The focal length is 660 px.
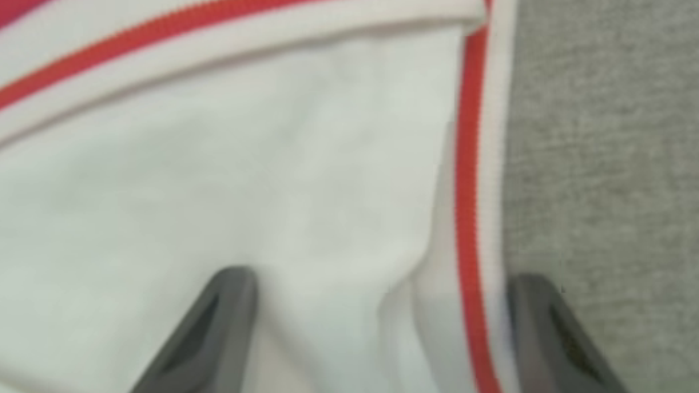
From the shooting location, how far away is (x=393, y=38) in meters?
0.100

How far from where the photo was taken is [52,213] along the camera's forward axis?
0.105 m

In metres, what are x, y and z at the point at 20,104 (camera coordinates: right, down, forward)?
(-0.050, -0.014, 0.104)

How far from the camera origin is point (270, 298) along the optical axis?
9.8 centimetres

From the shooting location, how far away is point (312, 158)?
0.100m

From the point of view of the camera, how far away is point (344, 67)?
3.94 inches

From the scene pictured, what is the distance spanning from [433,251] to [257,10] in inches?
1.71

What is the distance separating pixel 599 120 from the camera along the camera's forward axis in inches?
3.85

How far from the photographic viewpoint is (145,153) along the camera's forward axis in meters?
0.102

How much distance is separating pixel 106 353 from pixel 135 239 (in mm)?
18

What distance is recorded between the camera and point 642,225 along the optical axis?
0.094m

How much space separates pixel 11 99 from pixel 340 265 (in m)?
0.057

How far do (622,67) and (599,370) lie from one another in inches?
1.86

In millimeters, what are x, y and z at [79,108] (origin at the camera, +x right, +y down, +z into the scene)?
(-41, -13, 103)

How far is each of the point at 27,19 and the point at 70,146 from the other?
0.021 m

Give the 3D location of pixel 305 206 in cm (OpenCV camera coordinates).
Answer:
(-0.7, 0.2, 9.9)

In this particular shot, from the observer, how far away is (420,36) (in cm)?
10.0

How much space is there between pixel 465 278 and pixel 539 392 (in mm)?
20
